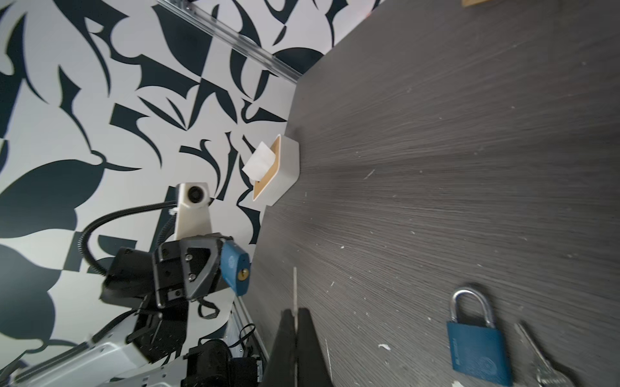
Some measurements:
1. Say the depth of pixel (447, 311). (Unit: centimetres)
20.5 centimetres
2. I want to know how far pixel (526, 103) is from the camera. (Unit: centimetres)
19.3 centimetres
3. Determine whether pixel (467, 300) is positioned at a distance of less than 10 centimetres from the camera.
no
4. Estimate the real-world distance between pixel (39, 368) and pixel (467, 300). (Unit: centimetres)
56.0 centimetres
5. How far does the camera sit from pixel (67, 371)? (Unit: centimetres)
30.4 centimetres
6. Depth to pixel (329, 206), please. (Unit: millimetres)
408 millimetres
